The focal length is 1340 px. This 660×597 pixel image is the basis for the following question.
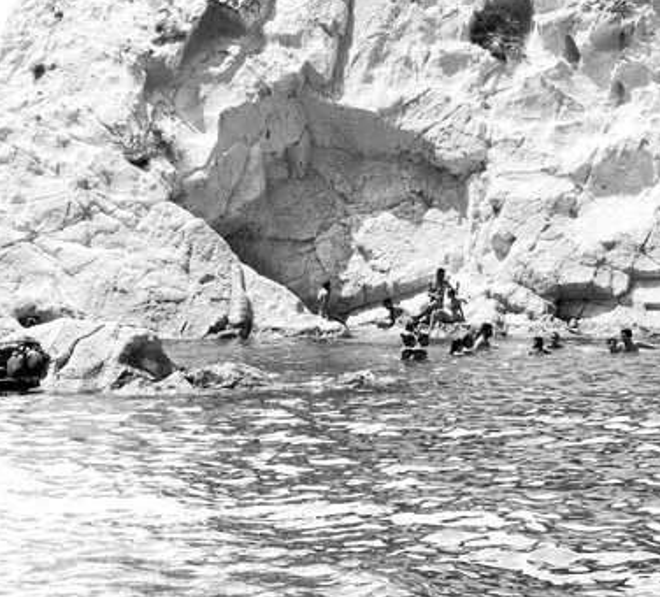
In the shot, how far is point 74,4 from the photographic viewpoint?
176 ft

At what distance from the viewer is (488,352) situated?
36.4m

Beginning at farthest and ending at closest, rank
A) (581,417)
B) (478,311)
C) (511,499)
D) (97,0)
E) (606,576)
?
(97,0), (478,311), (581,417), (511,499), (606,576)

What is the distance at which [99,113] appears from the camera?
161ft

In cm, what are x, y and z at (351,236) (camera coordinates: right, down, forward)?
(80, -226, 4853)

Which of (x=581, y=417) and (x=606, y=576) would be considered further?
(x=581, y=417)

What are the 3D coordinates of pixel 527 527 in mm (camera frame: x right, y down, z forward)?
(2163, 2509, 14682)

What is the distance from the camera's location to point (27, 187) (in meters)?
48.0

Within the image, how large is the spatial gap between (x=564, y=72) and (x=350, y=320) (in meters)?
11.5

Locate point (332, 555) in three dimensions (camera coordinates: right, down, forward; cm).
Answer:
(3, 262, 1376)

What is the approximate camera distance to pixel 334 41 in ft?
162

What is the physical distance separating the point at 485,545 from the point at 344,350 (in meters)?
24.3

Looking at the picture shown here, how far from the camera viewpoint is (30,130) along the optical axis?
4932cm

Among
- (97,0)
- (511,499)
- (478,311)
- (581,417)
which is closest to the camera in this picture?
(511,499)

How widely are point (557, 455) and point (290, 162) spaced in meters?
31.5

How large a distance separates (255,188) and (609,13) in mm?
13944

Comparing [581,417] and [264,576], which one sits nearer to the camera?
[264,576]

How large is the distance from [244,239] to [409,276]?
657cm

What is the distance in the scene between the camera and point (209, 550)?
14.2 m

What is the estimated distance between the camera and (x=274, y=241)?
49.4 meters

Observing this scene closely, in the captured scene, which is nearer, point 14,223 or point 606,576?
point 606,576

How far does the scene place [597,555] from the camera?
13.3 meters

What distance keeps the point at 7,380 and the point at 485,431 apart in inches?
486
